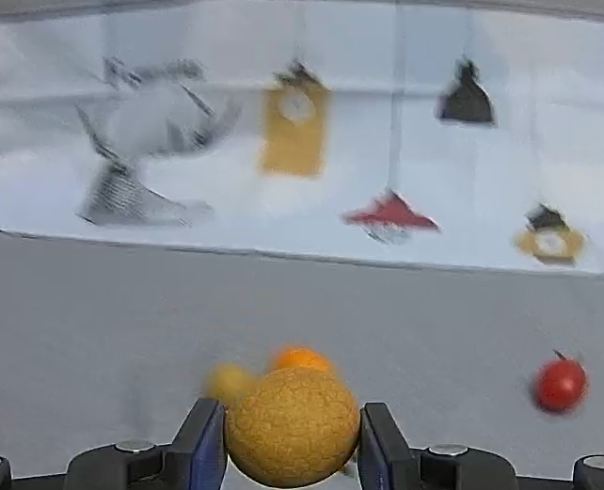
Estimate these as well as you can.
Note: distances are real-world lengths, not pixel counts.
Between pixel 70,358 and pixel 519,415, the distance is 29.4 centimeters.
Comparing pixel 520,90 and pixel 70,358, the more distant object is pixel 520,90.
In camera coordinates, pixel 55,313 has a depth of 50.2 centimeters.
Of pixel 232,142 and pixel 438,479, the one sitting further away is pixel 232,142.
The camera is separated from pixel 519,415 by 40.3 centimeters.
